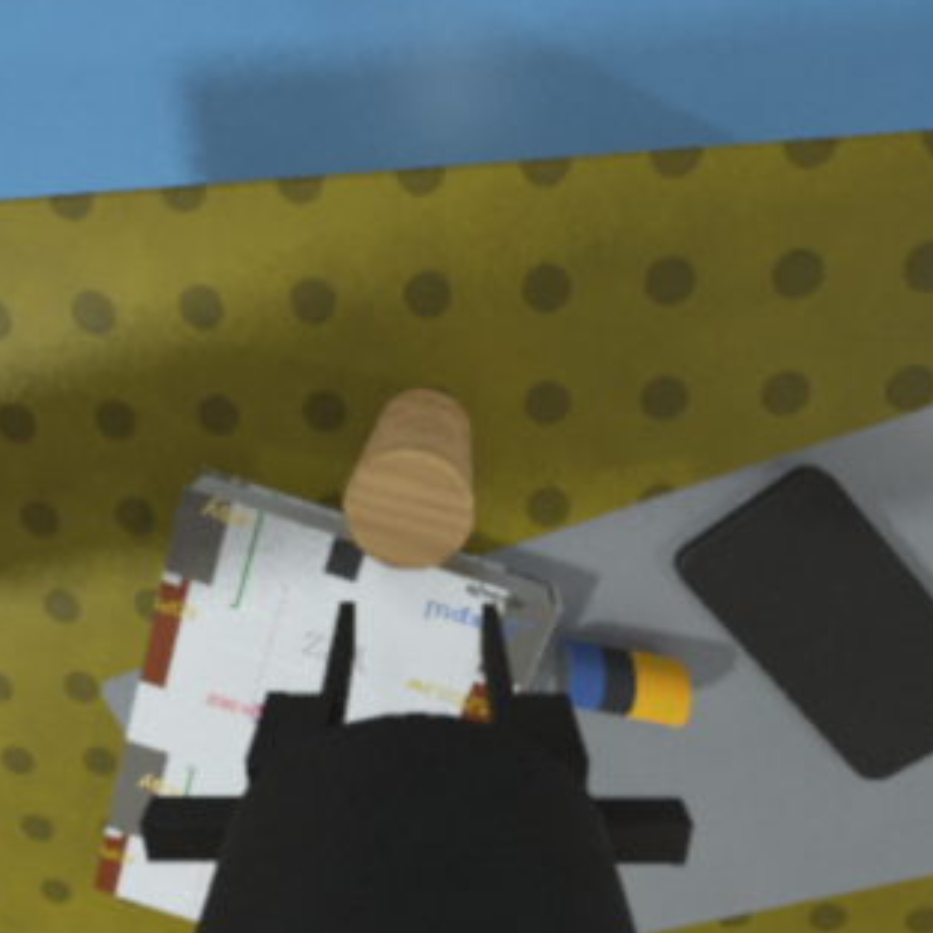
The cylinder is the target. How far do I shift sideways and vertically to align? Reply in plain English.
About 0.001 meters left and 0.043 meters up.
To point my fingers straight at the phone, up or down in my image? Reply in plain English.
In the picture, down.
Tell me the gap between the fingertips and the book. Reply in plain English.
The gap is 0.104 meters.
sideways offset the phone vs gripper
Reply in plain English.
Close to 0.176 meters right.
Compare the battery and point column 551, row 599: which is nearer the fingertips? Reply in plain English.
Point column 551, row 599, it's closer.
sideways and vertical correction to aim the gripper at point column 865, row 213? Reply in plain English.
0.161 meters right and 0.117 meters up should do it.
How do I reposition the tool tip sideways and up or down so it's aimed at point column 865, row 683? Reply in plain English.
0.190 meters right and 0.074 meters down to line up with point column 865, row 683.
